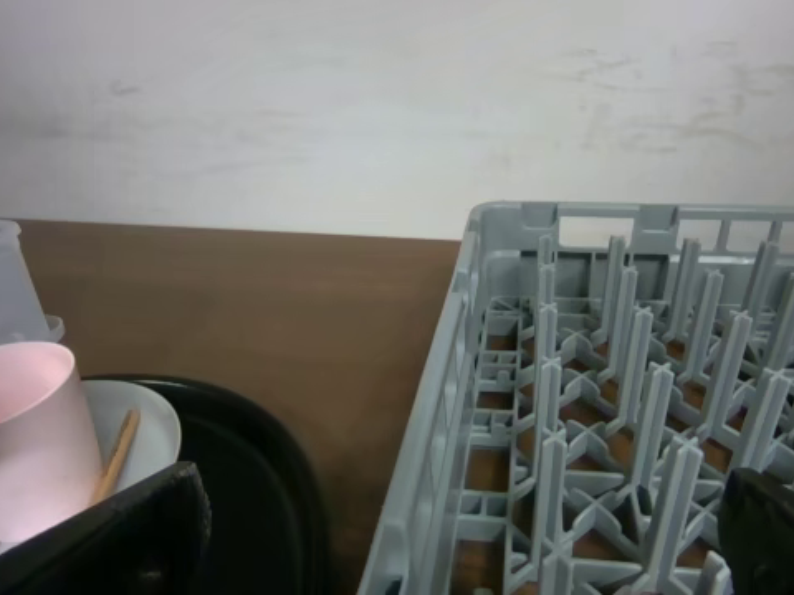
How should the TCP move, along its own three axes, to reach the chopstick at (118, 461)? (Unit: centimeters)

20.4 left / 15.0 down / 17.3 forward

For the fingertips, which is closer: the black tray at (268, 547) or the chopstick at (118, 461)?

black tray

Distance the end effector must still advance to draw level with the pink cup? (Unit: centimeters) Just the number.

12.9

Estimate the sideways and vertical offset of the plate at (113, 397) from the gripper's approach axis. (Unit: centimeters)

23.8 left / 14.3 down

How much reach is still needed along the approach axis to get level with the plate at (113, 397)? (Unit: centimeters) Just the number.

22.8

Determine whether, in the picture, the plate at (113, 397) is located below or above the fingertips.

above

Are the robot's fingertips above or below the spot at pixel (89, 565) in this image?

above

